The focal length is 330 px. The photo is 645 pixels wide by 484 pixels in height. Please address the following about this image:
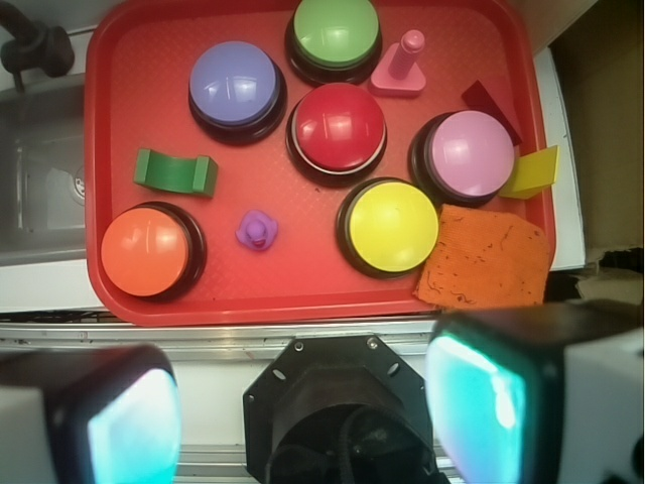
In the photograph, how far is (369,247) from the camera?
261 mm

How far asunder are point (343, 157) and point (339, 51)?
9.0 centimetres

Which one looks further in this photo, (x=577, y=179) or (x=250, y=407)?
(x=577, y=179)

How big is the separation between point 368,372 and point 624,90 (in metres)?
0.355

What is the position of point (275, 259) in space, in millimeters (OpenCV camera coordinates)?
(-27, 11, 292)

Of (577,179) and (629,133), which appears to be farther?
(577,179)

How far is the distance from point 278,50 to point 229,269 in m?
0.205

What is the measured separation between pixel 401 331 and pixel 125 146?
29.4 centimetres

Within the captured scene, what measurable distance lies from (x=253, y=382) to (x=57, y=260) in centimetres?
20.8

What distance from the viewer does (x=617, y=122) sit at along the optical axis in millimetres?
286

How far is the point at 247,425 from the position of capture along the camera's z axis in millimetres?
266

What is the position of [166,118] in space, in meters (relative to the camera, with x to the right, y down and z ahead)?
(-0.126, -0.116, 0.294)

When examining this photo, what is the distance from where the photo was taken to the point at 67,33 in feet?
0.958

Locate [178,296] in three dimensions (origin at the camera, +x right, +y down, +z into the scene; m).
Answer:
(-0.110, 0.043, 0.285)

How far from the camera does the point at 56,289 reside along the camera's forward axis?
0.941 ft

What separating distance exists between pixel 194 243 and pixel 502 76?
0.327 meters

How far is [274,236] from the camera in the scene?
28.4 cm

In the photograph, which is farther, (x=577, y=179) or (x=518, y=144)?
(x=577, y=179)

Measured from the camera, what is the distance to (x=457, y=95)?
0.991ft

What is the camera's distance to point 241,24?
0.300 m

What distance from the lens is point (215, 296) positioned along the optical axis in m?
0.290
